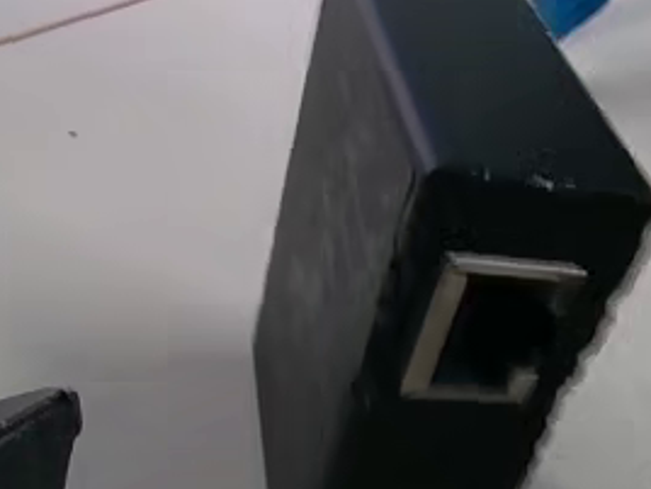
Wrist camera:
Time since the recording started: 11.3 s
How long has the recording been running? 11.3 seconds
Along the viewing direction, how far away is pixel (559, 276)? 7.8 cm.
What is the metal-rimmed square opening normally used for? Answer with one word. Connecting
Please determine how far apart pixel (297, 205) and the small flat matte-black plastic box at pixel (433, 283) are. 3.3 cm.
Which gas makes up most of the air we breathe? Nitrogen
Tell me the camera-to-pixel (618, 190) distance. 7.5 cm.
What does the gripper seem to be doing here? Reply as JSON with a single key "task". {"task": "approaching or handling a black box with a port"}
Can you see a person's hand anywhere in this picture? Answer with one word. No
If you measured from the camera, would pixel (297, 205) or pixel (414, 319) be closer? Pixel (414, 319).
